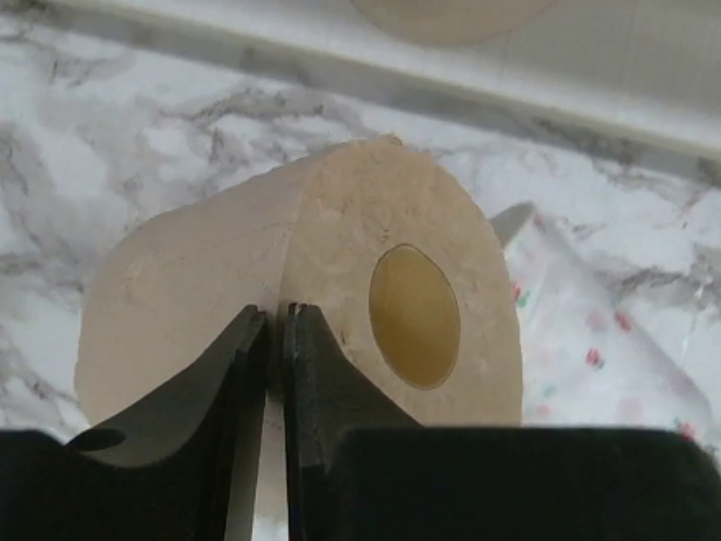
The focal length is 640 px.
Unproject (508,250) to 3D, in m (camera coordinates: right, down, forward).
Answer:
(0.058, -0.008, 0.258)

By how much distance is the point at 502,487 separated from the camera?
33mm

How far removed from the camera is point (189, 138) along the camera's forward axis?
33.7 centimetres

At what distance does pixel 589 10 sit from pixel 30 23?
285 millimetres

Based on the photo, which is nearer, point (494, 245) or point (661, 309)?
point (494, 245)

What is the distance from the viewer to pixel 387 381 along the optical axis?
0.167 m

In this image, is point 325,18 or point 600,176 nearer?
point 325,18

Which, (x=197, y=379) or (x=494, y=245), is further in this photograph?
(x=494, y=245)

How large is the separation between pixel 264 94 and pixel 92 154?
98mm

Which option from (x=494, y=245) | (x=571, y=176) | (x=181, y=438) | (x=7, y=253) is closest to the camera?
(x=181, y=438)

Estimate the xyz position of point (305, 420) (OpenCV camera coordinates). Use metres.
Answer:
(-0.007, 0.020, 0.085)

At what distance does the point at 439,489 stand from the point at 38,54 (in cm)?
36.5

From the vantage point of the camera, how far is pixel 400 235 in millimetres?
178

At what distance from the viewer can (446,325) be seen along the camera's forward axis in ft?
0.624

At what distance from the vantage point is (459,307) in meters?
0.194

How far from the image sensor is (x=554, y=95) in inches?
11.69

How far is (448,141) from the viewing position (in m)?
0.356

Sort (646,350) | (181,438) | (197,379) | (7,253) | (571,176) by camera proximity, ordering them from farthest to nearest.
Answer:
1. (571,176)
2. (7,253)
3. (646,350)
4. (197,379)
5. (181,438)

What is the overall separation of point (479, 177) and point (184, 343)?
23.3 cm

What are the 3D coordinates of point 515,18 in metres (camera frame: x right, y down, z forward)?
(0.065, -0.106, 0.271)

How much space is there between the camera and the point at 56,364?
1.074 ft

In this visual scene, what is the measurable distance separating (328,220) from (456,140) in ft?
0.714

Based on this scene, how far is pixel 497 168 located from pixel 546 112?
0.193ft
